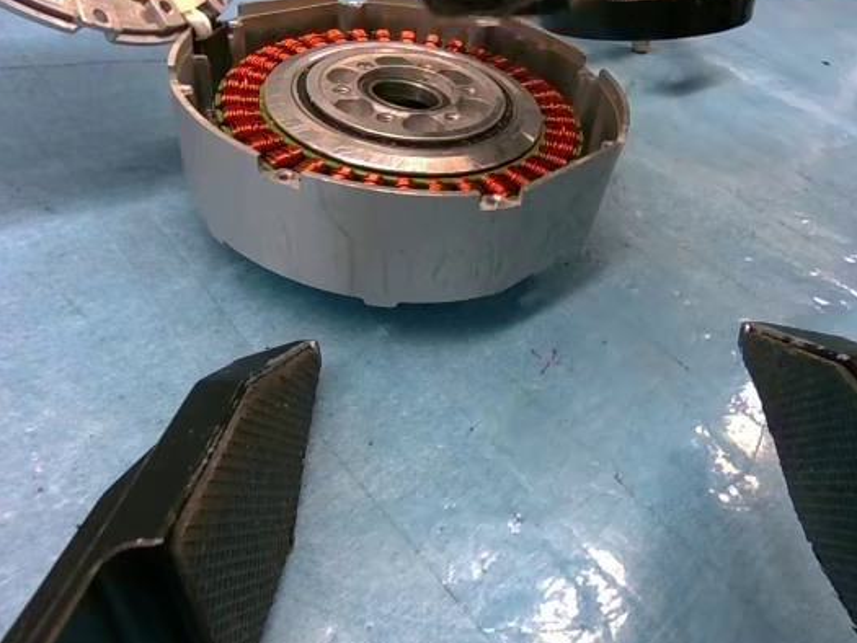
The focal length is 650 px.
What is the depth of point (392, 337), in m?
0.126
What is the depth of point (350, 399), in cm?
11.4
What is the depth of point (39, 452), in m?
0.098
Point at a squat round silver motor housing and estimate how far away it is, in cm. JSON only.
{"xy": [376, 245], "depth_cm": 11.1}
